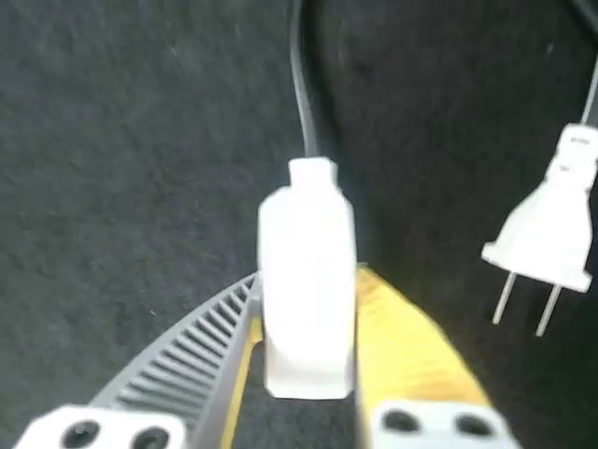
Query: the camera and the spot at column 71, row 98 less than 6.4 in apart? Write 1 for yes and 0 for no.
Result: 1
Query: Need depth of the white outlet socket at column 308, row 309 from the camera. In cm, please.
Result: 10.0 cm
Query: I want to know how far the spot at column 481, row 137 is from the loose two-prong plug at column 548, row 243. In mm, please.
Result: 32 mm
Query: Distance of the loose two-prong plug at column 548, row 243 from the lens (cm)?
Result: 10.8 cm
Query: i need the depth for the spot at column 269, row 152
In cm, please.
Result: 12.0 cm
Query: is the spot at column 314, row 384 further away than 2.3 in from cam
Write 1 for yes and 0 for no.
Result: 1
